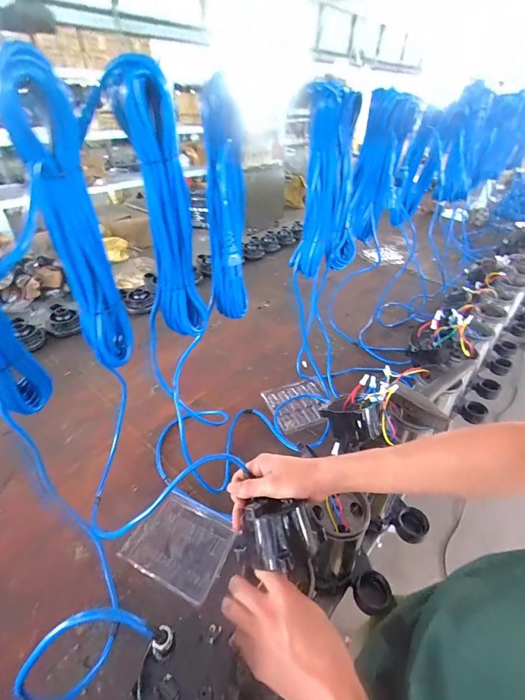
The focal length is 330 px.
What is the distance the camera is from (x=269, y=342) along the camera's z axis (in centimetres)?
116.5

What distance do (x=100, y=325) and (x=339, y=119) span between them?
0.556 metres

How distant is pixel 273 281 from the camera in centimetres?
155.4

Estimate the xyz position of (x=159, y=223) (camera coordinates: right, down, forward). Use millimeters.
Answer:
(-136, -166, 440)

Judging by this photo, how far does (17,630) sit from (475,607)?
2.093 feet

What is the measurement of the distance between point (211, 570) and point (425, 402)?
48.9 centimetres

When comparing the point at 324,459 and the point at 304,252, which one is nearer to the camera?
the point at 324,459

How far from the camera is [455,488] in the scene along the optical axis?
1.277ft

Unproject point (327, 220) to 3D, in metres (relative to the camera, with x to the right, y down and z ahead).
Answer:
(0.143, -0.286, 0.737)

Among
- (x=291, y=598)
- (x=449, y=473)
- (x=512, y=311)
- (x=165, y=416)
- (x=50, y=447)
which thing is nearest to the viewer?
(x=291, y=598)

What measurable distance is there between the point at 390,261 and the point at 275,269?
2.090ft

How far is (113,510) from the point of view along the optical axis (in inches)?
26.87

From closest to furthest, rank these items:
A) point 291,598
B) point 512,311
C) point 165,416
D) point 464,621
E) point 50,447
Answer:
point 464,621, point 291,598, point 50,447, point 165,416, point 512,311

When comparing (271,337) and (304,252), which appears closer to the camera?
(304,252)

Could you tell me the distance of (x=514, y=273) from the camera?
1.232m

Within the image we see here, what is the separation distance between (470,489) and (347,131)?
67.3cm

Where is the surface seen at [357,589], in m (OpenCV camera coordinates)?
(0.156, 0.393, 0.548)

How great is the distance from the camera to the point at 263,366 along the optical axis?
3.457ft

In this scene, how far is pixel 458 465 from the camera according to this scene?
0.388 m

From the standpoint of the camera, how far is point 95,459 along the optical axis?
78.0 centimetres

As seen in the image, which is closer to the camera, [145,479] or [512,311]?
[145,479]

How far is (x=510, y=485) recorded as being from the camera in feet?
1.213

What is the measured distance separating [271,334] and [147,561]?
30.60 inches
